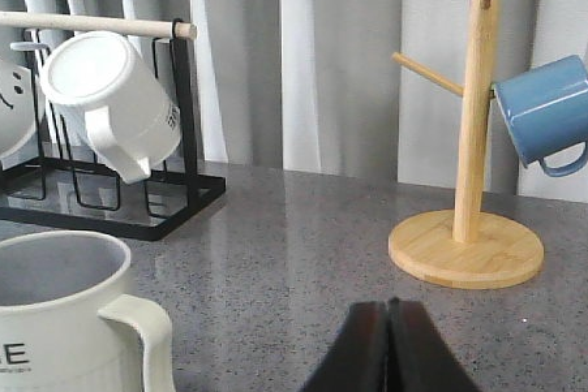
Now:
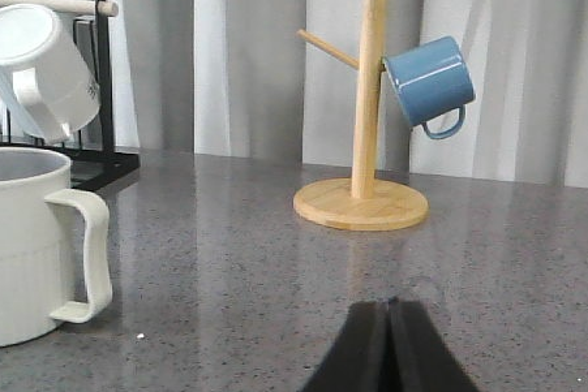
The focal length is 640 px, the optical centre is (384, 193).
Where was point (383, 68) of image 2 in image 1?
[493, 95]
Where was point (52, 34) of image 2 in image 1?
[126, 67]
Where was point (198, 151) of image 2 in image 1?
[288, 167]
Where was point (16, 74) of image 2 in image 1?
[88, 114]
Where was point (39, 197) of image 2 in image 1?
[92, 312]
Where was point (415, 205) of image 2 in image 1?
[528, 253]
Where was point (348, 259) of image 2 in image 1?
[452, 335]
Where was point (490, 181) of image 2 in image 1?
out of view
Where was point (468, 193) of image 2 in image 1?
out of view
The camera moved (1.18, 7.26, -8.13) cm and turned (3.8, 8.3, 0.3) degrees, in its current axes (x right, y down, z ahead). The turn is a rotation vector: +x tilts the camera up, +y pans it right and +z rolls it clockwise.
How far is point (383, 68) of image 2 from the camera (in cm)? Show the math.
In image 1: (493, 95)
Lens distortion: small
With the camera's turn undone = (493, 95) rotated by (-3.8, -8.3, -0.3) degrees = (398, 139)
Parallax in y = 139 - 68 = 71 px
Pixels from centre = 139 - 193 = -54 px
Depth = (focal length * move down - pixels from centre * move ahead) / parallax = (640 * 7.26 - (-54) * (-8.13)) / 71 = (4646.4 - 439.02) / 71 = 4207.38 / 71 = 59.3 cm
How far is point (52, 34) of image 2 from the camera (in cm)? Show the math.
In image 1: (126, 67)
Lens distortion: small
With the camera's turn undone = (126, 67) rotated by (-3.8, -8.3, -0.3) degrees = (14, 105)
Parallax in y = 105 - 34 = 71 px
Pixels from centre = 105 - 193 = -88 px
Depth = (focal length * move down - pixels from centre * move ahead) / parallax = (640 * 7.26 - (-88) * (-8.13)) / 71 = (4646.4 - 715.44) / 71 = 3930.96 / 71 = 55.4 cm
